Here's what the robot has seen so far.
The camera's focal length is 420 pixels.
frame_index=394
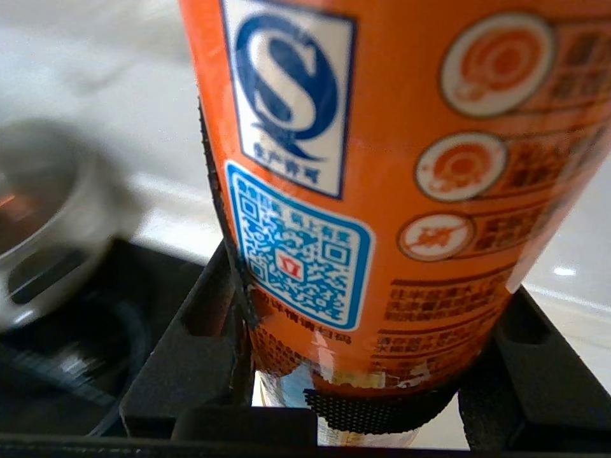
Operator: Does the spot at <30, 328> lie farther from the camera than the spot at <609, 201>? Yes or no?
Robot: yes
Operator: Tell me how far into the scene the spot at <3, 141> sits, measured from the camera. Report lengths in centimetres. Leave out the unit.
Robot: 50.3
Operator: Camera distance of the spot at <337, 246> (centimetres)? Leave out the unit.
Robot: 5.0
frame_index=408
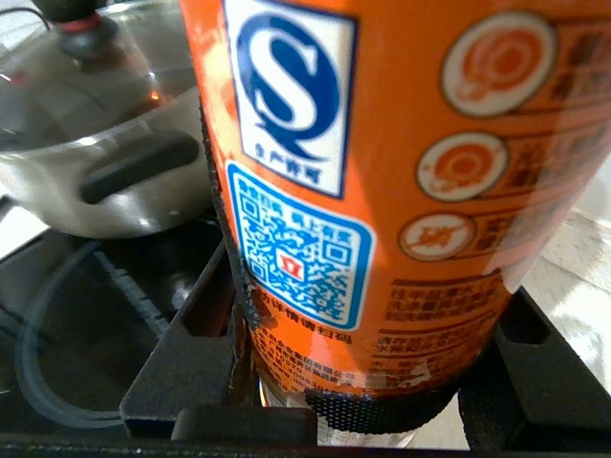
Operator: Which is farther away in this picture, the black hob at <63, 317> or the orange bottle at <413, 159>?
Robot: black hob
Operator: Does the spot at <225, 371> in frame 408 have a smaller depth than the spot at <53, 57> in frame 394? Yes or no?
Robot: yes
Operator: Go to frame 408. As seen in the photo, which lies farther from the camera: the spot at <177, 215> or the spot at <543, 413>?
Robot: spot at <177, 215>
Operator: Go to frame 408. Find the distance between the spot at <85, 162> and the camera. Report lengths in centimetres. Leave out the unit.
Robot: 28.3
